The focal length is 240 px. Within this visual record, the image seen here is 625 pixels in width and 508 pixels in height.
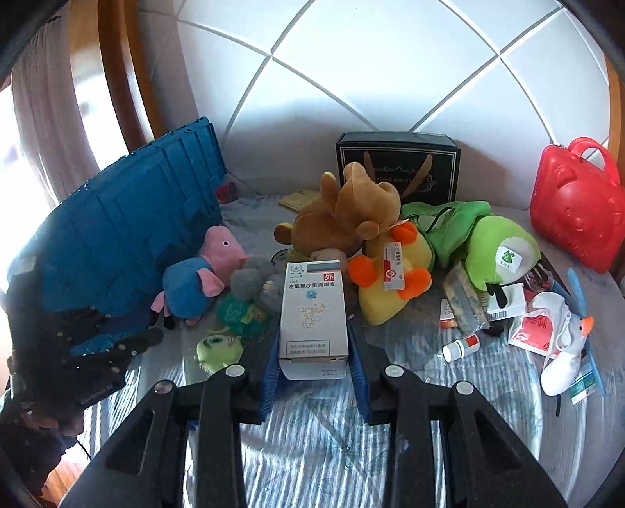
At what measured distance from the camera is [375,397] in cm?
6.7

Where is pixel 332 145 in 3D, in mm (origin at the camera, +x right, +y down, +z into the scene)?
(56, -332, 608)

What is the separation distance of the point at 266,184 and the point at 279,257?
0.38 metres

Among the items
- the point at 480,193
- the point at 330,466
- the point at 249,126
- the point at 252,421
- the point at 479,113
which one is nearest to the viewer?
the point at 252,421

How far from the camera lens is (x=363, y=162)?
1.617 ft

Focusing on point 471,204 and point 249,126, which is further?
point 249,126

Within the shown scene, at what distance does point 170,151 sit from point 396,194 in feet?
1.43

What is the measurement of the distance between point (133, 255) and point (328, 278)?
0.37 m

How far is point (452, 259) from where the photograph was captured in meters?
0.33

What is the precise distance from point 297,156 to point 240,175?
0.22 m

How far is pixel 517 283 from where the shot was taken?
24.7 cm

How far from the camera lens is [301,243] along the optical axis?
373 millimetres

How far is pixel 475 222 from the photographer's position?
0.996ft

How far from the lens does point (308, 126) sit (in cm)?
58.7

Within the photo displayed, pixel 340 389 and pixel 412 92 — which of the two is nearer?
pixel 340 389

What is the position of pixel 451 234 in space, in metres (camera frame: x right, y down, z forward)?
(0.221, -0.048, 0.333)

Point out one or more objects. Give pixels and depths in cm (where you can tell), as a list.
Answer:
- red plastic case [578, 207]
- green frog [496, 250]: 25.0 cm
- white duck toy [563, 348]
- yellow duck [379, 304]: 31.7 cm
- white medicine box [313, 313]: 11.2 cm
- black box [399, 168]: 47.4 cm

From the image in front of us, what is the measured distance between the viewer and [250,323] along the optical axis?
354 millimetres
